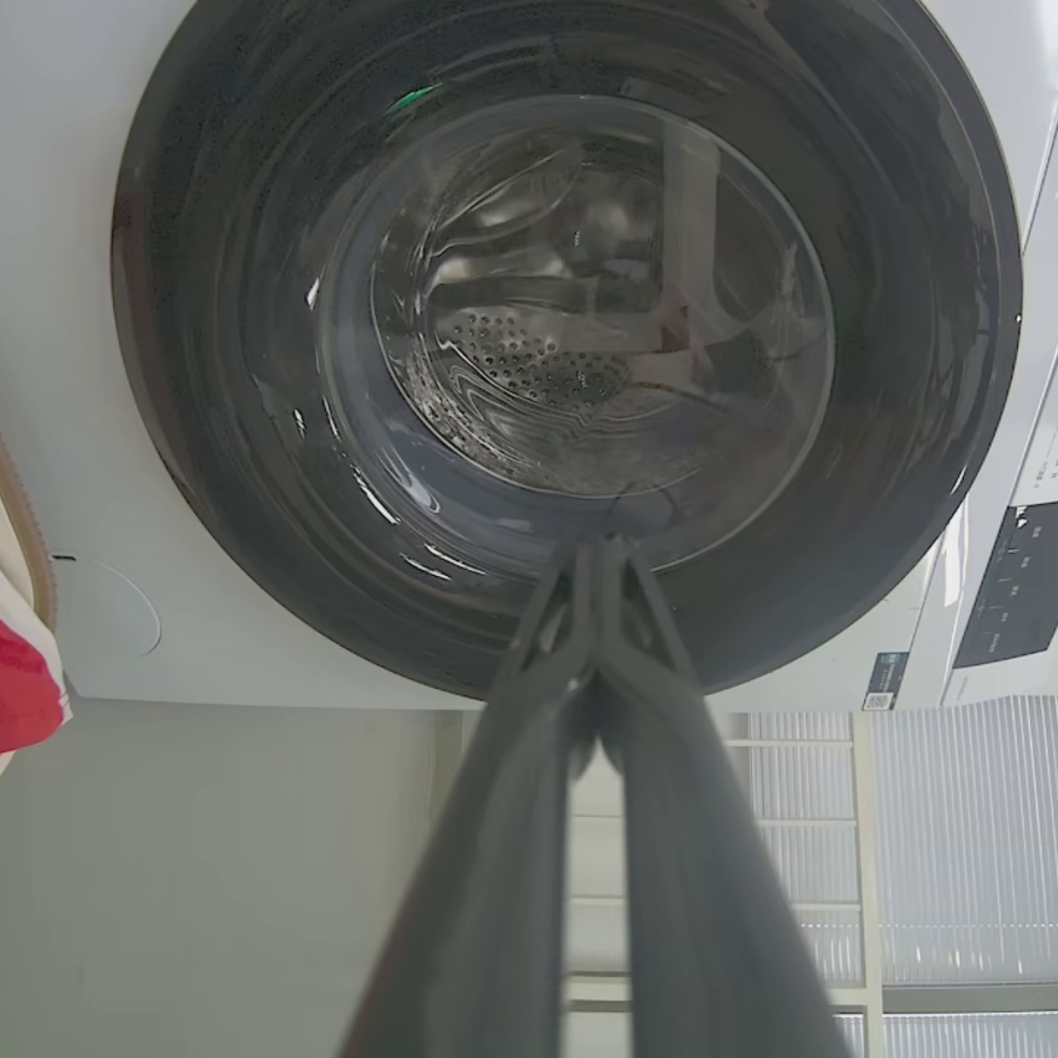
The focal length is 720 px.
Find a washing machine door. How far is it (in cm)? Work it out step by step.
Pixel: (249, 294)
Edges: (121, 348), (1013, 348)
Span in pixels = 1013 - 121 = 892 px
Actual span: about 48.3 cm
Depth = focal length * actual span / span in pixels = 720 * 48.3 / 892 = 39.0 cm
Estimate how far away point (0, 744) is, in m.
0.388
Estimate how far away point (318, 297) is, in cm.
41.9
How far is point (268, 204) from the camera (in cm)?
36.3
